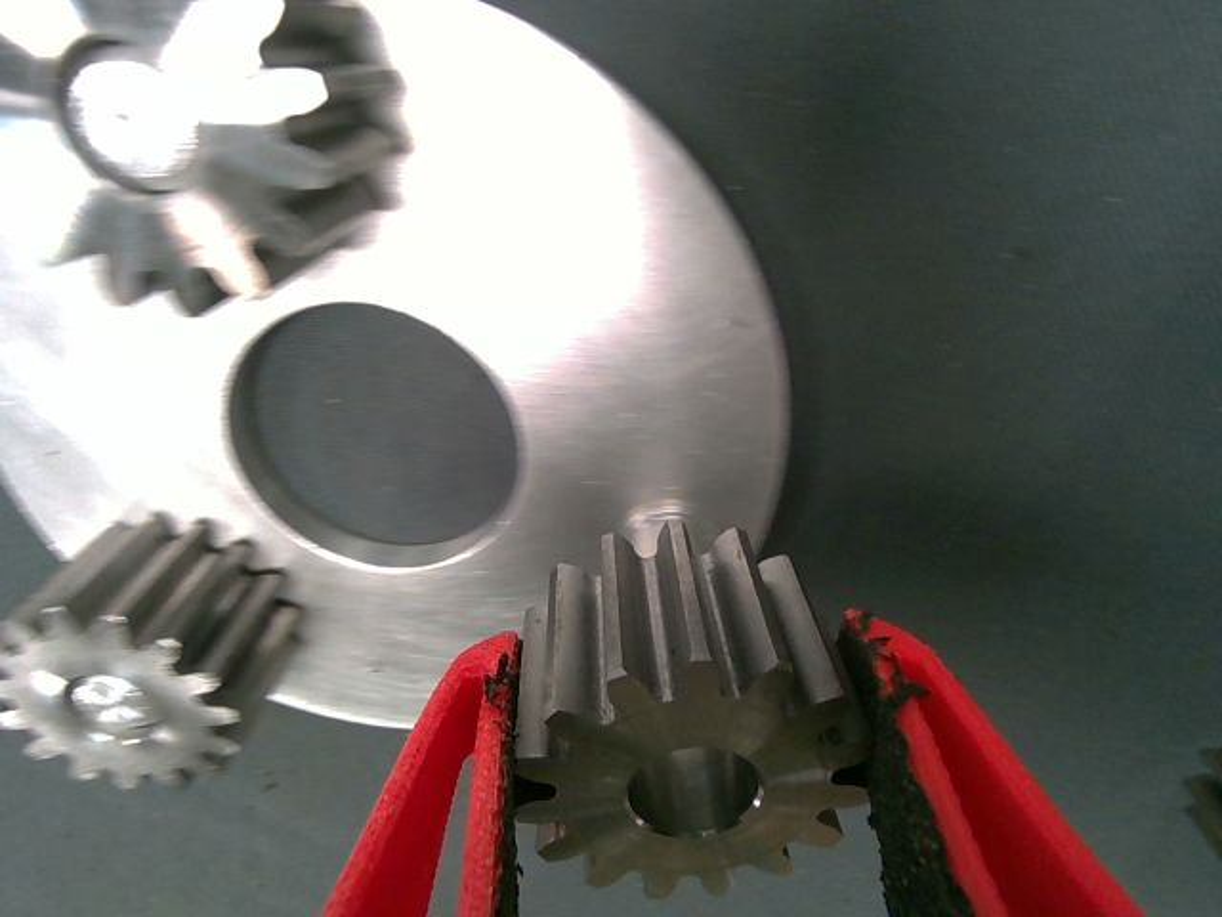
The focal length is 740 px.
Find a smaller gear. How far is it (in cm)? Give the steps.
Position in the image: (138, 663)
Endpoints: (74, 776), (206, 523)
Apparent size = sqrt((206 - 74)**2 + (776 - 523)**2) = 285 px
Actual size ~ 4.7 cm
Distance from the camera = focal length * actual size / apparent size = 740 * 4.7 / 285 = 12.2 cm
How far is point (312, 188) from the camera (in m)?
0.080
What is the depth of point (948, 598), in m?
0.143
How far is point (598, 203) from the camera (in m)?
0.105
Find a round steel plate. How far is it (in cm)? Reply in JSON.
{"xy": [558, 237], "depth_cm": 10.7}
